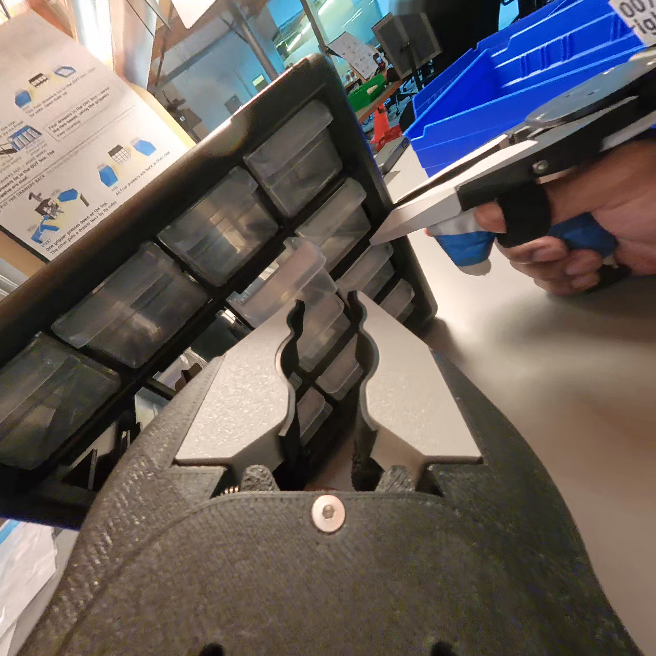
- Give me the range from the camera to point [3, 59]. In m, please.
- 0.426 m
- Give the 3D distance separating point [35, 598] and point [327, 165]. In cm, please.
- 55.2 cm
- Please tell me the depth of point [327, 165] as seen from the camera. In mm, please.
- 169 mm
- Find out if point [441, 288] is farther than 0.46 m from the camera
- No
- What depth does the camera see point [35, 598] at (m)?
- 0.317 m
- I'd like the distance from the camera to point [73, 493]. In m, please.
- 0.136 m
